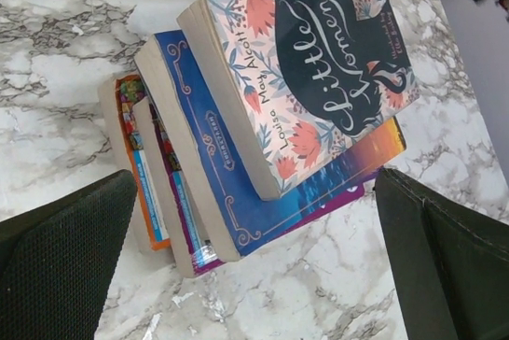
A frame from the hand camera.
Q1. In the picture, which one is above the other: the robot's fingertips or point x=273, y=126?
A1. Point x=273, y=126.

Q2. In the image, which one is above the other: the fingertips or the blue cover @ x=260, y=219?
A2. The fingertips.

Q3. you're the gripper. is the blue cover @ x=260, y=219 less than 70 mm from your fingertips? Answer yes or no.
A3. No.

